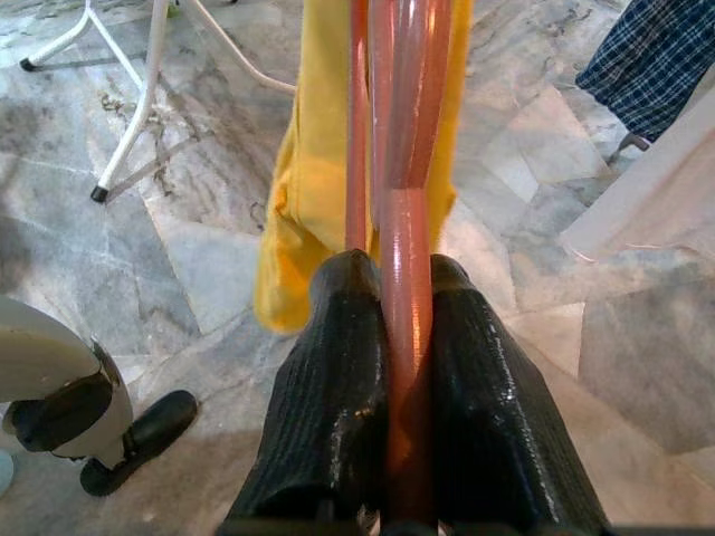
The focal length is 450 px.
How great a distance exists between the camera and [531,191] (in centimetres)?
105.7

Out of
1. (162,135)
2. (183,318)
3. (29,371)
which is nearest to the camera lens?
(29,371)

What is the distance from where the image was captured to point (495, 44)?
132.5cm

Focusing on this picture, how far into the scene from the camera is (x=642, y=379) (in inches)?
33.93

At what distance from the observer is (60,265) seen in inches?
35.01

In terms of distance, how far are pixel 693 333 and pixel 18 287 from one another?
132.7 cm

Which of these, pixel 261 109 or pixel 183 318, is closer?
pixel 183 318

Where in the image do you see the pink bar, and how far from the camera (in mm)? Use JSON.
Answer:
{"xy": [406, 279], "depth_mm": 68}

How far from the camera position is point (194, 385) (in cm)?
79.0

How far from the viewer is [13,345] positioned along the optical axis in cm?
33.3

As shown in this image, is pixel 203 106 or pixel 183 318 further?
pixel 203 106

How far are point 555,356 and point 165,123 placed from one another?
3.305 feet

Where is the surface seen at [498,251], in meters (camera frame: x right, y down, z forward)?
(0.297, -0.024, 0.969)

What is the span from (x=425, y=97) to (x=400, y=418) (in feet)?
0.152

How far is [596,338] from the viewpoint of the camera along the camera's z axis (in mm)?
894

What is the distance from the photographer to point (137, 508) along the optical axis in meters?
0.693

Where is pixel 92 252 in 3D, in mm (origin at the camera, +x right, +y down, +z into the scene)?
(-537, -21, 907)

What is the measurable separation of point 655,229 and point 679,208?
2.37 inches
